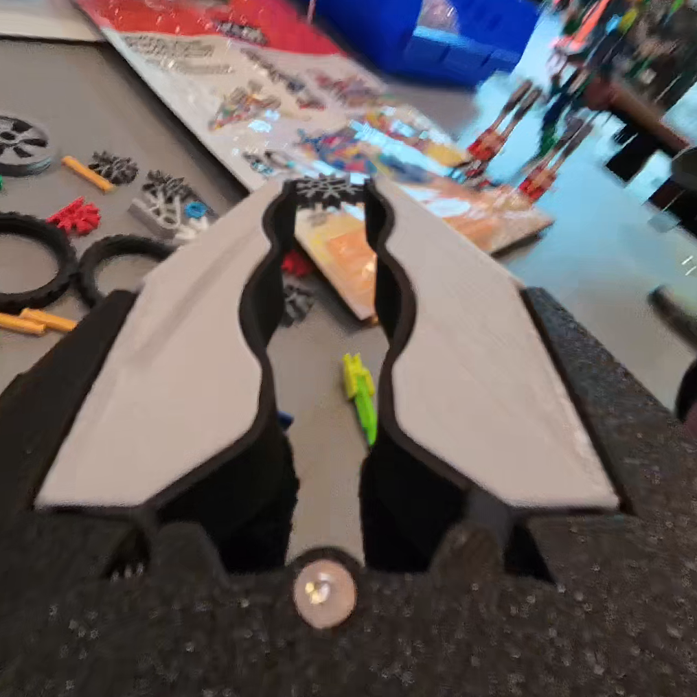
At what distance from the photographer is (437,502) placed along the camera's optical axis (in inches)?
2.92

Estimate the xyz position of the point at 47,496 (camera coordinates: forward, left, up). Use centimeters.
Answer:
(6.7, 3.5, -1.6)

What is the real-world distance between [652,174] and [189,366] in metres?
1.777

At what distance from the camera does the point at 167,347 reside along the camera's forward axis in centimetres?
8.4

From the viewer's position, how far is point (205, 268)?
0.098 metres

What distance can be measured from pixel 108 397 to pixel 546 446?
0.189 feet

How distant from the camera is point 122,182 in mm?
243

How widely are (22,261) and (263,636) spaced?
0.625ft

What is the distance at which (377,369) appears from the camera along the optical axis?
0.249 meters

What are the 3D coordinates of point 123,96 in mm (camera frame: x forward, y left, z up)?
(286, 128, 142)

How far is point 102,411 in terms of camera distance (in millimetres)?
75

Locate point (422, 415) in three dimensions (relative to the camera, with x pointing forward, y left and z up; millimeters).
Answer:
(76, -9, -8)

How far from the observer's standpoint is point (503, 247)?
0.380 meters

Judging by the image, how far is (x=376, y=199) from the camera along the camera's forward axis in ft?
0.387

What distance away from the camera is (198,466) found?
7.0 centimetres
